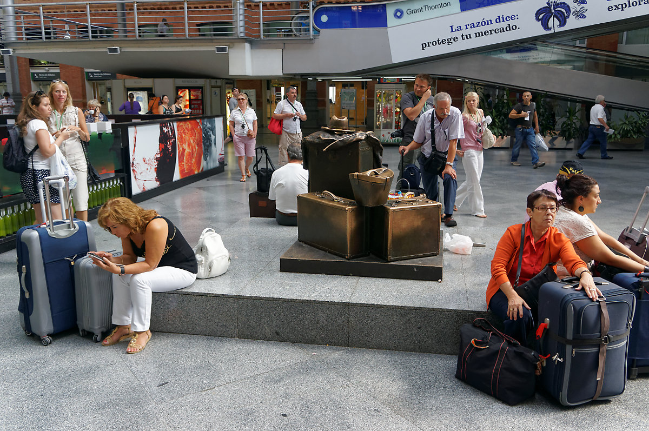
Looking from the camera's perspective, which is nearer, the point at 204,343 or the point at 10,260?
the point at 204,343

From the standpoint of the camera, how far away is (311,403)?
142 inches

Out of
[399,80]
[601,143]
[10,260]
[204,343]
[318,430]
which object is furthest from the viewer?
[399,80]

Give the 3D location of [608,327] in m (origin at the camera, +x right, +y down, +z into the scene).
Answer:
(1.72, 0.68, 3.36)

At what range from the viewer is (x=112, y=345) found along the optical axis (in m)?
4.48

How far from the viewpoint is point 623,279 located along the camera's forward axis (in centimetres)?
375

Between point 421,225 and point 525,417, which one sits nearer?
point 525,417

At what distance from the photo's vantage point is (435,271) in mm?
4738

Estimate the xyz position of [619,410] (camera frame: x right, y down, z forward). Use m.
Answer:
(1.85, 1.22, 3.49)

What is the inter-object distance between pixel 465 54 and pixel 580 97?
3967 mm

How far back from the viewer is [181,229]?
7723 mm

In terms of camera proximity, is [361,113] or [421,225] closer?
[421,225]

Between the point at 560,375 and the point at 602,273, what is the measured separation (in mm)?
1049

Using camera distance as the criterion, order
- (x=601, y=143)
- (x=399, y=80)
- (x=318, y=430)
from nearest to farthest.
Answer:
1. (x=318, y=430)
2. (x=601, y=143)
3. (x=399, y=80)

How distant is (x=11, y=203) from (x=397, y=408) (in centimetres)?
575

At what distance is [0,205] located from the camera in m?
6.84

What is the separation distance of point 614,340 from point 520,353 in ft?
1.85

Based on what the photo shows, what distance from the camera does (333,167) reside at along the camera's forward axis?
526 centimetres

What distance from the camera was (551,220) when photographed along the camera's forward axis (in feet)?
12.4

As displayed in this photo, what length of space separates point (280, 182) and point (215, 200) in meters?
3.71

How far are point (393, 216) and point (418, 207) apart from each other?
24 centimetres

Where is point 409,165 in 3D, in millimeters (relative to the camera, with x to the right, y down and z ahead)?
(1124, -668, 7371)

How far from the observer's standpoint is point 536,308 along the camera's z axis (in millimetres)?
3855
